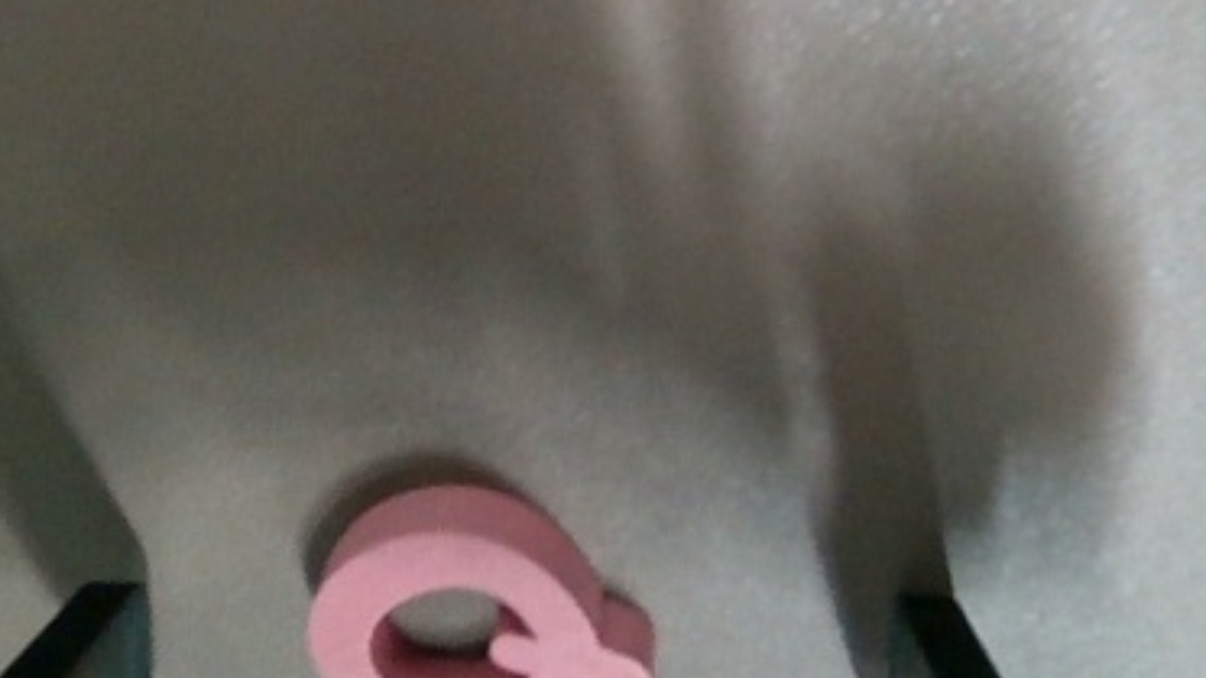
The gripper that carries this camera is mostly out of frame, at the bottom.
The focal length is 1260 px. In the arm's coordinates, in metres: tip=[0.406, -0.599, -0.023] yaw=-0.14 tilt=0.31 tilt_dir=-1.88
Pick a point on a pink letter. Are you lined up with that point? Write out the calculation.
Pink letter: at (468, 617)
Spot straight below the gripper: (521, 658)
Offset right in the image ≈ -0.004 m
Offset up in the image ≈ 0.020 m
Image right, in the arm's axes = (cos(yaw), sin(yaw)) = (cos(-0.14), sin(-0.14)) = (0.990, -0.140)
Image up, in the arm's axes = (-sin(yaw), cos(yaw)) = (0.140, 0.990)
Move = offset right × image right + offset up × image up = -0.004 × (0.990, -0.140) + 0.020 × (0.140, 0.990) = (-0.001, 0.020) m
Goal = tip + move = (0.406, -0.599) + (-0.001, 0.020) = (0.405, -0.579) m
Length of the move = √((-0.001)² + 0.020²) = 0.02002 m
Lined up (within 0.02 m)? 0.02002 ≥ 0.02, so no
